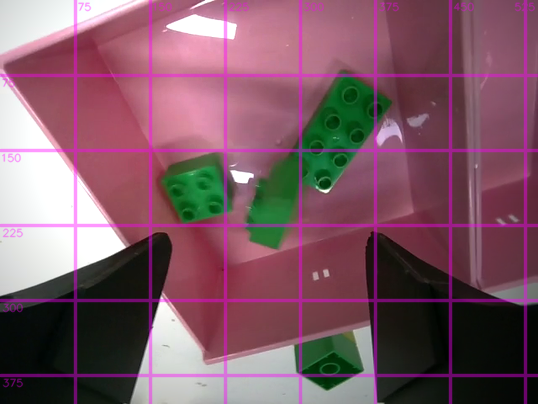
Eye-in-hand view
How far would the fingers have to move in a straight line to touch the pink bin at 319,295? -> 6.6 cm
